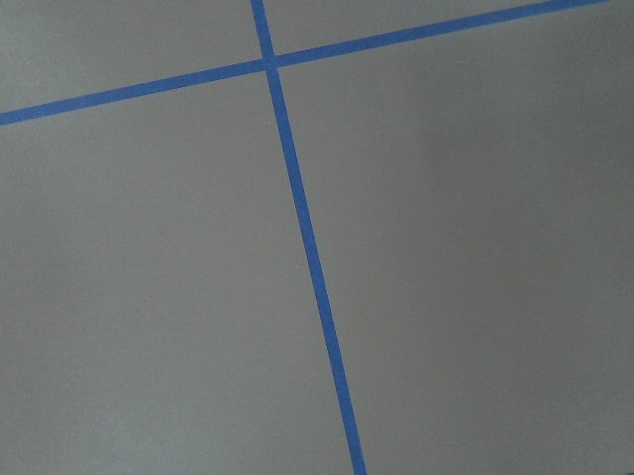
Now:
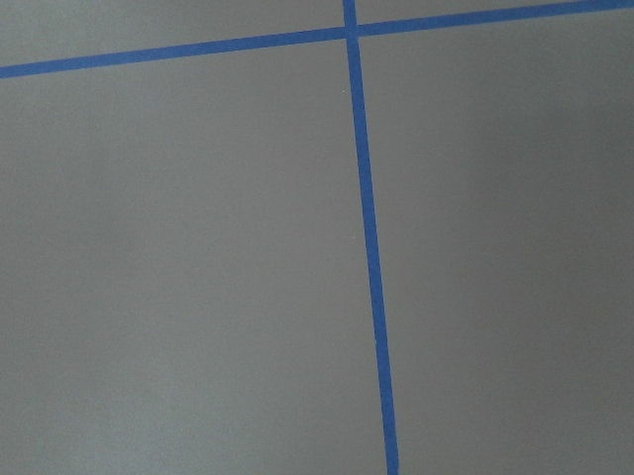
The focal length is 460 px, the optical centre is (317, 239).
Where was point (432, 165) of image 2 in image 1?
[365, 186]
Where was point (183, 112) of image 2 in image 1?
[109, 160]
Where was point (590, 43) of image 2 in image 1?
[499, 52]
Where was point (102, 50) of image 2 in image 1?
[15, 106]
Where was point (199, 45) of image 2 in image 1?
[117, 90]
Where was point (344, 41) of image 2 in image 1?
[263, 73]
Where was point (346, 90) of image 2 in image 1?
[272, 121]
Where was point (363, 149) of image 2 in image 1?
[296, 178]
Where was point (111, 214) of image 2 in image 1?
[44, 273]
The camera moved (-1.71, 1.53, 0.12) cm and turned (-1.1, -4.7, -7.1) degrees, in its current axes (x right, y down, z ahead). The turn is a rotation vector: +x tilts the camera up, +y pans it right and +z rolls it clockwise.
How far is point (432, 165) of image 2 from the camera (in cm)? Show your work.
In image 1: (365, 186)
Lens distortion: small
With the camera's turn undone = (365, 186) rotated by (1.1, 4.7, 7.1) degrees = (410, 185)
Parallax in x = 410 − 432 = -22 px
Pixels from centre = 410 − 317 = 93 px
Depth = (focal length × move right − pixels from centre × move ahead) / parallax = (460 × (-1.71) − 93 × 0.12) / (-22) = (-786.6 − 11.16) / (-22) = -797.76 / (-22) = 36.3 cm
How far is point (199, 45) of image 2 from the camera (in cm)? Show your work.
In image 1: (117, 90)
Lens distortion: small
With the camera's turn undone = (117, 90) rotated by (1.1, 4.7, 7.1) degrees = (179, 64)
Parallax in x = 179 − 199 = -20 px
Pixels from centre = 179 − 317 = -138 px
Depth = (focal length × move right − pixels from centre × move ahead) / parallax = (460 × (-1.71) − (-138) × 0.12) / (-20) = (-786.6 − (-16.56)) / (-20) = -770.04 / (-20) = 38.5 cm
